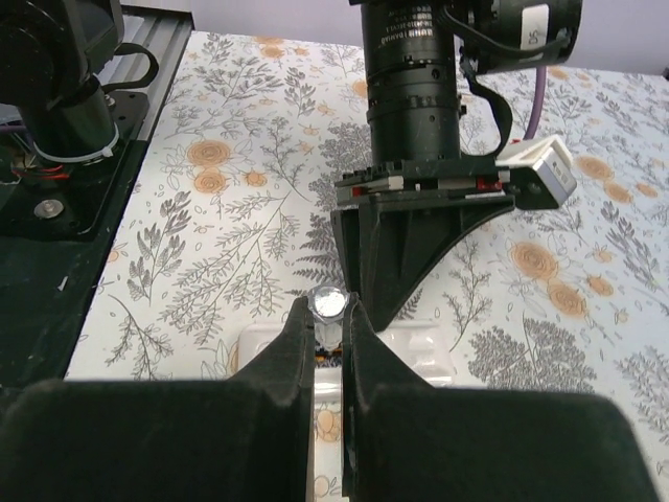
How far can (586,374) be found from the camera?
0.915 ft

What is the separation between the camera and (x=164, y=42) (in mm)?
514

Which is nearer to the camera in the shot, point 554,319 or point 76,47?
point 76,47

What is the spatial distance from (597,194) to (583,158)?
0.199 feet

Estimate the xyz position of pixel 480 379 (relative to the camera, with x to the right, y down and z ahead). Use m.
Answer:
(0.095, 0.081, 0.268)

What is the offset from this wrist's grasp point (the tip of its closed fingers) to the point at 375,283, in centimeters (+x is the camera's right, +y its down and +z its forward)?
(2.6, -0.2, 9.4)

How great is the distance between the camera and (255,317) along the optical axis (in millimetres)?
277

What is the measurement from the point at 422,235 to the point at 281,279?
11.1cm

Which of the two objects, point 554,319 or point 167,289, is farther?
point 554,319

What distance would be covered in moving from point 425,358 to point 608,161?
1.184 feet

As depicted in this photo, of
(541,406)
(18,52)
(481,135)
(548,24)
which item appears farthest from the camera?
(481,135)

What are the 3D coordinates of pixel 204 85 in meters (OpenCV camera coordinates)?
(-0.145, -0.189, 0.454)

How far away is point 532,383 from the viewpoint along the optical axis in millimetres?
270

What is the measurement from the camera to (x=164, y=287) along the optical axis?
0.283 m

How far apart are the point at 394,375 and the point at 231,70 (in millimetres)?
486

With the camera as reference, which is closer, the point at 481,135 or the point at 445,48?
the point at 445,48

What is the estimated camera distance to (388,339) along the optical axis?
0.847ft

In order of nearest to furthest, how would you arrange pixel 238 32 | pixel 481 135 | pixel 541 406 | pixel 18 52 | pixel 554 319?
pixel 541 406 < pixel 18 52 < pixel 554 319 < pixel 481 135 < pixel 238 32

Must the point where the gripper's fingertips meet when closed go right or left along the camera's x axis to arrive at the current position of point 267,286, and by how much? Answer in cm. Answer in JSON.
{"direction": "left", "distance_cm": 4.7}

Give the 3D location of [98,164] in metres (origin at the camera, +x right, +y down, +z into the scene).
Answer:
(-0.200, -0.077, 0.346)

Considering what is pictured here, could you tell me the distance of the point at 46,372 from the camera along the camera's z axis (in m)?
0.240

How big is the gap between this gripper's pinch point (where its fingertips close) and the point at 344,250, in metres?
0.126

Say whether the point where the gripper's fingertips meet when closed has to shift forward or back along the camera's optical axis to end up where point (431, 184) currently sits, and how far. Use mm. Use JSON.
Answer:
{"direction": "forward", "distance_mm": 89}

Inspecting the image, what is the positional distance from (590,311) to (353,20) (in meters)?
0.472

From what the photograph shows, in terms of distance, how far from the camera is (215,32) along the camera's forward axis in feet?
1.764

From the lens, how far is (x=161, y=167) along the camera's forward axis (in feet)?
1.180
